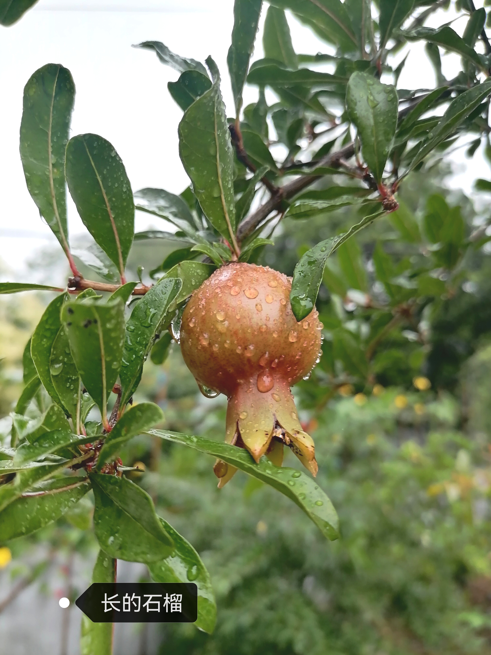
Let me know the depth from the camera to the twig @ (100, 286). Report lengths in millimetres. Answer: Approximately 196 millimetres
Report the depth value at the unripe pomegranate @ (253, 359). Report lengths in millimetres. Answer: Approximately 180 millimetres
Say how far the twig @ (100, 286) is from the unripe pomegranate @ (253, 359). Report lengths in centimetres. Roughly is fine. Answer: Approximately 5 centimetres
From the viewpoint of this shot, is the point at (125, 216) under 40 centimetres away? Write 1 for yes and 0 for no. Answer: 1
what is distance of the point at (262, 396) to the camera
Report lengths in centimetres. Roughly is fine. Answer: Approximately 18 centimetres
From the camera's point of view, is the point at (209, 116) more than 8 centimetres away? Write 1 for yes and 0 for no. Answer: 1
